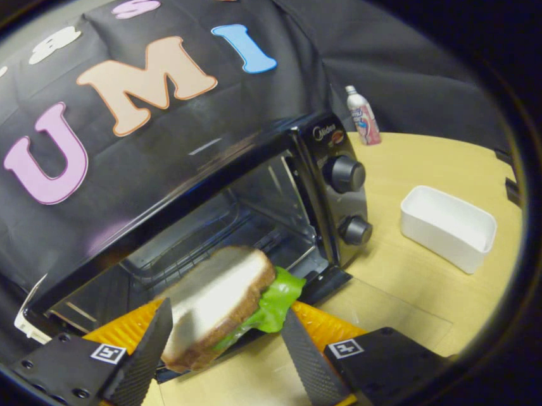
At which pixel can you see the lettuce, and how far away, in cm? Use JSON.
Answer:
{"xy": [280, 301], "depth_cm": 13.3}

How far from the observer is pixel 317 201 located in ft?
0.59

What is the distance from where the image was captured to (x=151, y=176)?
20.32 inches

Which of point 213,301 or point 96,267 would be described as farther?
point 213,301

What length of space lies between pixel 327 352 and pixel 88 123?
0.69m

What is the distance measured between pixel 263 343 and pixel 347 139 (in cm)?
25.4

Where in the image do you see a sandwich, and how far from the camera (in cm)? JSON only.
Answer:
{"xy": [220, 305], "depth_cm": 12.6}

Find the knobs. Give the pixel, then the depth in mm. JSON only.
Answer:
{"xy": [346, 174], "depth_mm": 163}

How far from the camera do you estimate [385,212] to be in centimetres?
29.6

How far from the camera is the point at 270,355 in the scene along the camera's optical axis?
163 mm

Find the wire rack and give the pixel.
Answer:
(199,252)

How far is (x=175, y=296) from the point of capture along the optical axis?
142mm

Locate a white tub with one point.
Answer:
(449, 226)

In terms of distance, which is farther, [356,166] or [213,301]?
[356,166]

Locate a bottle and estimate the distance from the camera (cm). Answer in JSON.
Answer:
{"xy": [363, 116], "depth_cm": 47.0}

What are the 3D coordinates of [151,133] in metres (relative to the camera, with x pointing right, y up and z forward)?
(-0.319, 0.234, 0.483)

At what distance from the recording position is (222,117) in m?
0.59

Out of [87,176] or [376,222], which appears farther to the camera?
[87,176]

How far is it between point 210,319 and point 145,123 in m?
0.58

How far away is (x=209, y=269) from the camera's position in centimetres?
16.0

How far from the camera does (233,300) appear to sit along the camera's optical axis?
0.13 meters

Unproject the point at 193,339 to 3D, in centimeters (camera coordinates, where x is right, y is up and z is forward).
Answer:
(-4.7, -10.7, 10.4)

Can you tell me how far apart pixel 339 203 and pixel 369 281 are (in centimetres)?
11.7
